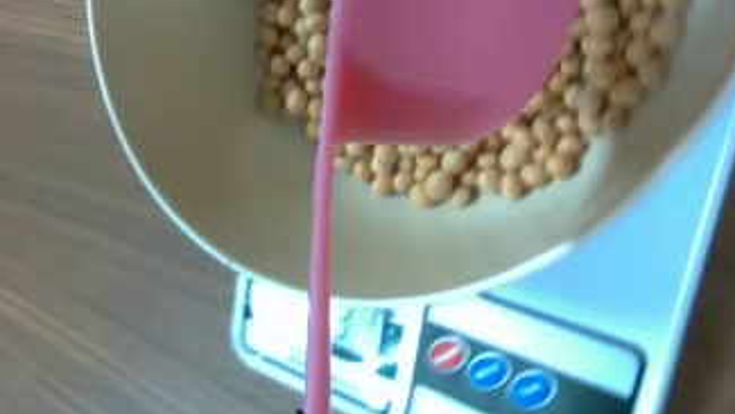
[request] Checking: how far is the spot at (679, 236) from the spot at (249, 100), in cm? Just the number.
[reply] 13
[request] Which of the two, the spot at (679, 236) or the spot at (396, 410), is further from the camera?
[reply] spot at (396, 410)
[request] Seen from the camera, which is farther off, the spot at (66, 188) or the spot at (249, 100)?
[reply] spot at (66, 188)
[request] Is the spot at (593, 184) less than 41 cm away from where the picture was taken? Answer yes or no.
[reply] Yes.
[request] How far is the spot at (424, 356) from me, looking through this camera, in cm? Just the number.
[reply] 24
